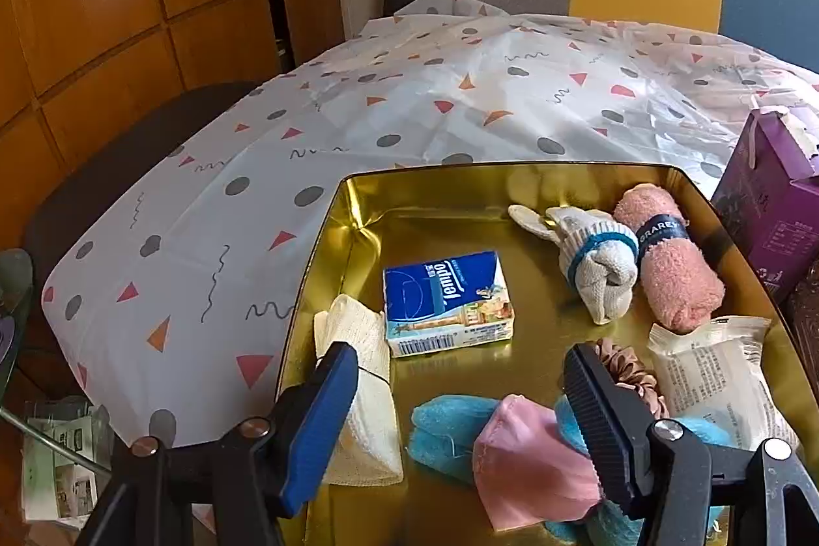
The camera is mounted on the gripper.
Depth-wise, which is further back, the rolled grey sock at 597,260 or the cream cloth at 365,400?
the rolled grey sock

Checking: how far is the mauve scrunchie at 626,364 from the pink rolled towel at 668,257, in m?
0.079 m

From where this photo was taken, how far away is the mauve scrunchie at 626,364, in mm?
207 mm

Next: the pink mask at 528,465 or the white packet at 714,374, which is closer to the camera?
the pink mask

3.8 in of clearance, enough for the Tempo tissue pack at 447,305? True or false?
true

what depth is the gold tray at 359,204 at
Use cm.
30.9 cm

